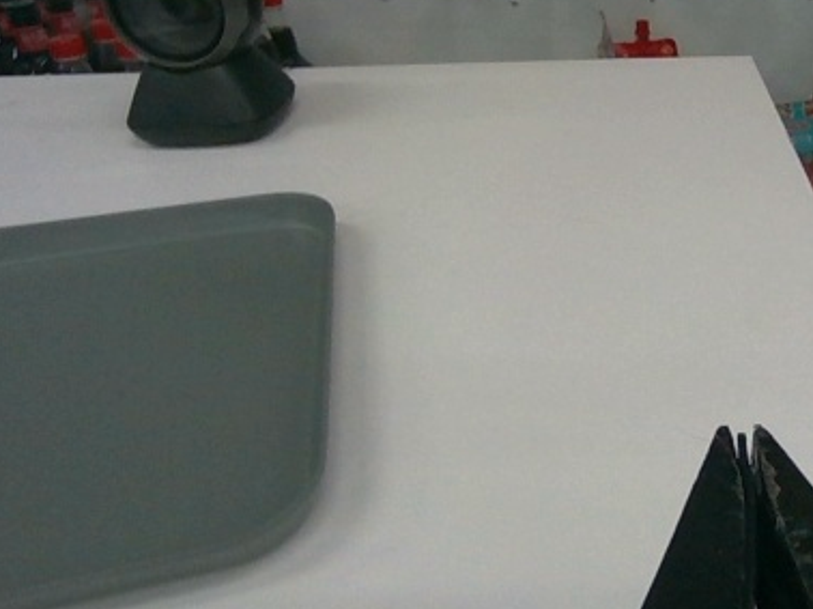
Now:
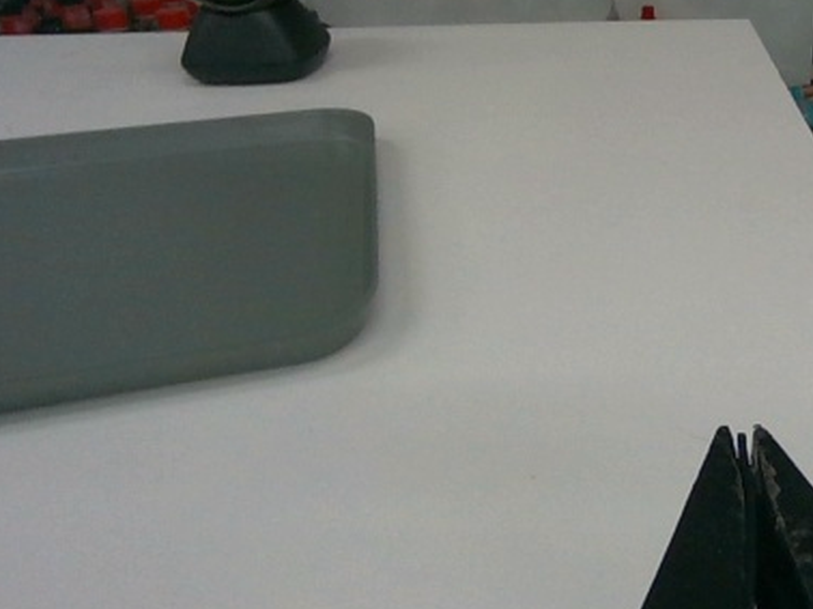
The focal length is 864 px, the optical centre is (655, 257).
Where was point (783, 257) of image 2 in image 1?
[798, 394]
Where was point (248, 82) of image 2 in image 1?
[202, 144]
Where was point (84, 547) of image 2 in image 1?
out of view
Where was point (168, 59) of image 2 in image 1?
[115, 115]
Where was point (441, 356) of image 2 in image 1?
[400, 552]
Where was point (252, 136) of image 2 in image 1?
[199, 226]
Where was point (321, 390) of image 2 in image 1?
[255, 607]
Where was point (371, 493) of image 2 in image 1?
out of view
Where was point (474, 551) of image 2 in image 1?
out of view
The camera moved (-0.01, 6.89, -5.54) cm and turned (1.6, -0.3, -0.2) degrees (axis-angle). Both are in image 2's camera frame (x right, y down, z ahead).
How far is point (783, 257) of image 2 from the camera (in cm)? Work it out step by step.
In image 1: (798, 394)
Lens distortion: small
Without the rotation = (798, 394) rotated by (-1.6, 0.3, 0.2) degrees = (803, 419)
Disparity in y = 419 - 257 = 162 px
Pixels from centre = 419 - 257 = 162 px
Depth = (focal length · move down - pixels from centre · move ahead) / disparity = (864 · 6.89 - 162 · (-5.54)) / 162 = (5952.96 - (-897.48)) / 162 = 6850.44 / 162 = 42.3 cm
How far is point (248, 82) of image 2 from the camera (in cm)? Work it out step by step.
In image 1: (202, 144)
Lens distortion: small
Without the rotation = (202, 144) rotated by (-1.6, 0.3, 0.2) degrees = (210, 167)
Disparity in y = 167 - 82 = 85 px
Pixels from centre = 167 - 257 = -90 px
Depth = (focal length · move down - pixels from centre · move ahead) / disparity = (864 · 6.89 - (-90) · (-5.54)) / 85 = (5952.96 - 498.6) / 85 = 5454.36 / 85 = 64.2 cm
